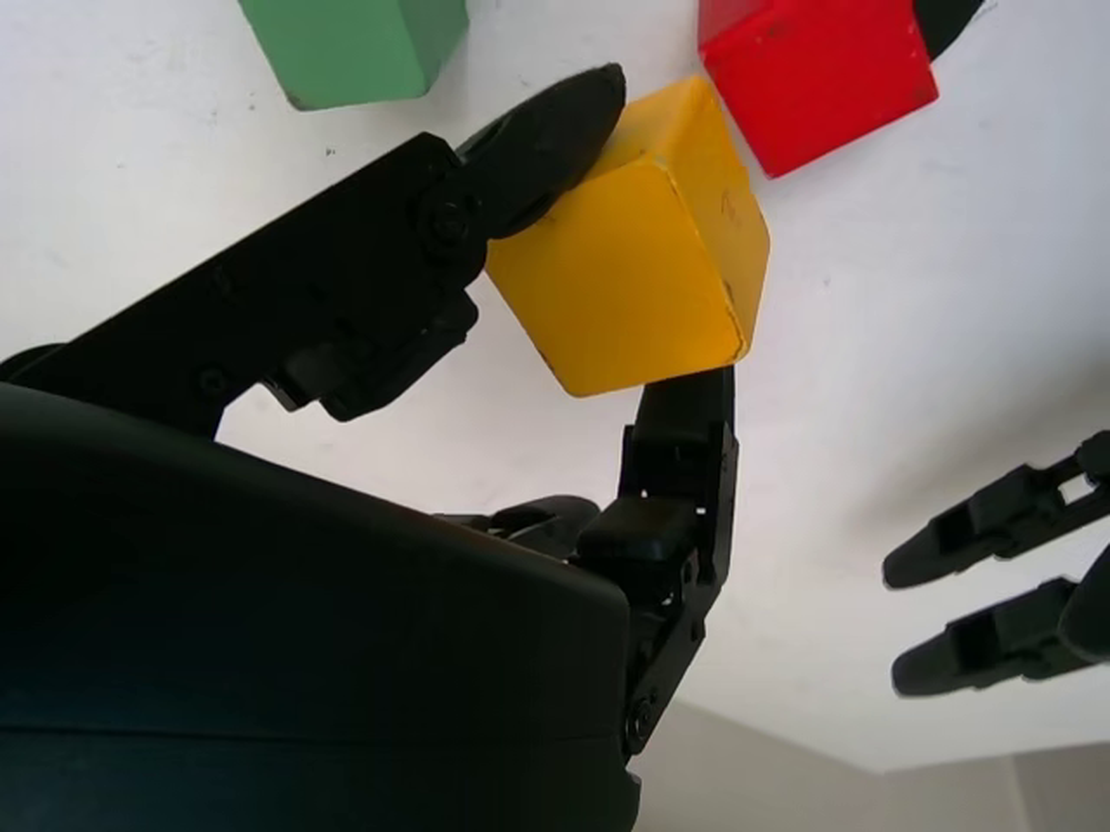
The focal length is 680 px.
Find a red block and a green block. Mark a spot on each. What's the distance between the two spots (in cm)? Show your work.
Red block: at (810, 73), depth ≈ 18.2 cm
Green block: at (337, 52), depth ≈ 19.2 cm
Offset across the image ≈ 13.1 cm
Depth offset = 19.2 - 18.2 = 1.0 cm
Distance = √(offset across the image² + depth offset²) = √(13.1² + 1.0²) = 13.1 cm
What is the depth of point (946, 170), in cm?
24.7
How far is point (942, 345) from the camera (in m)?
0.31
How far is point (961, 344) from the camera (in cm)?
30.7
